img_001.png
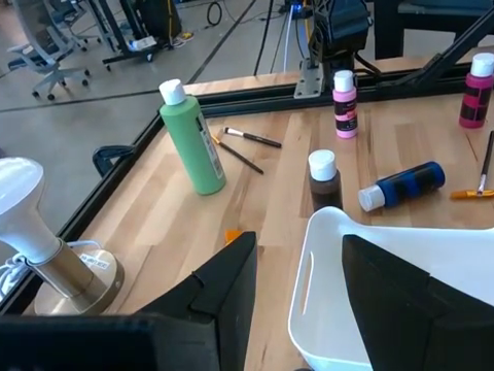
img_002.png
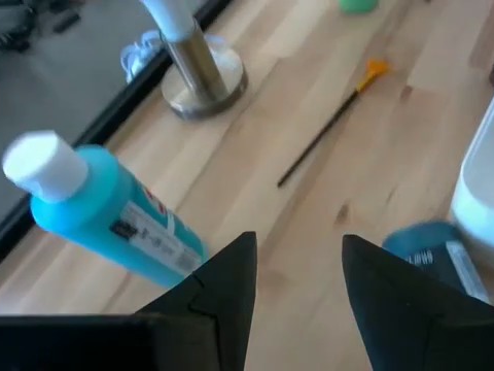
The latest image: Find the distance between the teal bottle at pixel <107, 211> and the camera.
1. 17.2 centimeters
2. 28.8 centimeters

1.

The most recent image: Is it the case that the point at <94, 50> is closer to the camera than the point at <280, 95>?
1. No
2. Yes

1.

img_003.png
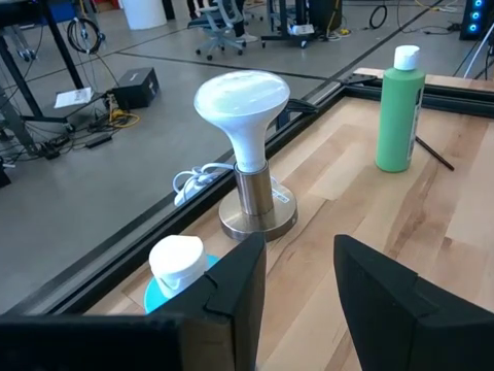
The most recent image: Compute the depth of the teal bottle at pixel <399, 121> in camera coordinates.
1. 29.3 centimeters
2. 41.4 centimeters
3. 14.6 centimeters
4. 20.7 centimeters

2.

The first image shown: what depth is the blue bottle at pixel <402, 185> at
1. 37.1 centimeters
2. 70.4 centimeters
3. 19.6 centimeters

1.

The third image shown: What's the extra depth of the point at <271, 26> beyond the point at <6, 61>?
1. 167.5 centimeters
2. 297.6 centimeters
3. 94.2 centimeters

1.

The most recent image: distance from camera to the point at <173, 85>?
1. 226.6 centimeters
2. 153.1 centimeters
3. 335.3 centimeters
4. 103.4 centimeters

3.

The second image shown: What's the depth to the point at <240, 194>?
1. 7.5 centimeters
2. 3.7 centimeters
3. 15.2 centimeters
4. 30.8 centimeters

4.

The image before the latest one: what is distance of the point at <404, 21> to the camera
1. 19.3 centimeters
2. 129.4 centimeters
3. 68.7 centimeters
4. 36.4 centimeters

4.

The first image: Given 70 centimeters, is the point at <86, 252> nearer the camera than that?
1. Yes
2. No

1.

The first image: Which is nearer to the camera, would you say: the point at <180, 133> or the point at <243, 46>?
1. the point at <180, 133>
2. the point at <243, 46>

1.

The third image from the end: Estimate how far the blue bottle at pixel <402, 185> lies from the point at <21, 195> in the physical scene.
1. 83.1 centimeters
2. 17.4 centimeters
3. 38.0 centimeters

3.

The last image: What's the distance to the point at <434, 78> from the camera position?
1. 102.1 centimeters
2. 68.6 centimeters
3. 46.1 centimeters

2.

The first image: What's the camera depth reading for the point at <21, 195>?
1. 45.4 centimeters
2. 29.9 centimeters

2.

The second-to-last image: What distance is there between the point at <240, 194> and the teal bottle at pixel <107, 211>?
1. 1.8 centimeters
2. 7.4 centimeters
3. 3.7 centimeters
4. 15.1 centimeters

4.

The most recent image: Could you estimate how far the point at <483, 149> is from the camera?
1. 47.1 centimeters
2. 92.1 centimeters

1.

